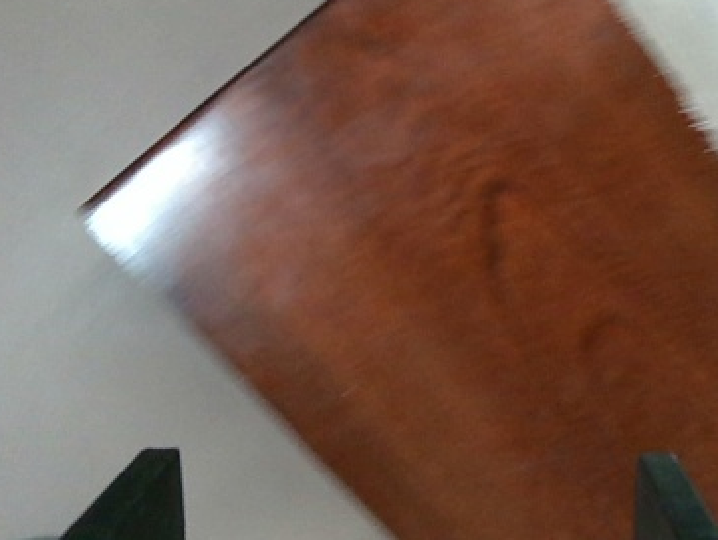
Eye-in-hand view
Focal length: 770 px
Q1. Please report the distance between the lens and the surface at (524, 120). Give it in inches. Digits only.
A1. 13.9

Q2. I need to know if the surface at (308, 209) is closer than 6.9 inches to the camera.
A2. No

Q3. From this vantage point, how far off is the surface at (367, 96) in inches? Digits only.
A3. 13.9

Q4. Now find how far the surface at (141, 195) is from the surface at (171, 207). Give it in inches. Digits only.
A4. 0.6

